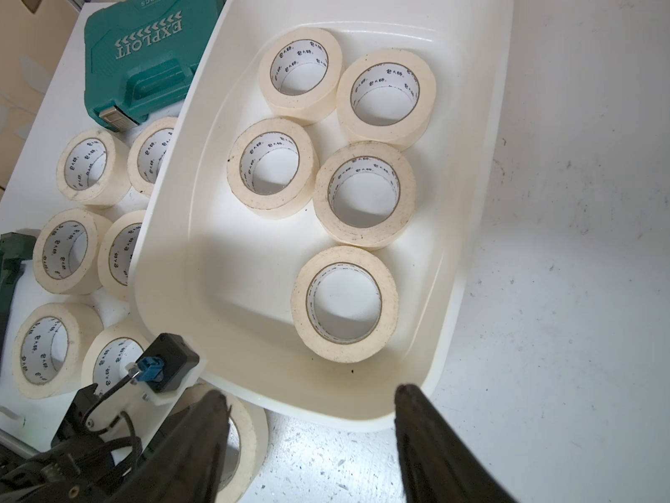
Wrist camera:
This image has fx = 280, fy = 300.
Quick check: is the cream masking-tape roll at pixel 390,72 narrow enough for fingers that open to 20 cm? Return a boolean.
true
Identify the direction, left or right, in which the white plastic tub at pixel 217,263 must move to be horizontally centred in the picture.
right
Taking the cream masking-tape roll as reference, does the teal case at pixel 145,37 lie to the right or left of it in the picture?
left
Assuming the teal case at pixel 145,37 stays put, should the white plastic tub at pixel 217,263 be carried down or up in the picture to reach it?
up
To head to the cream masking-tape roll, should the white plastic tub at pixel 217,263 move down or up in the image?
up
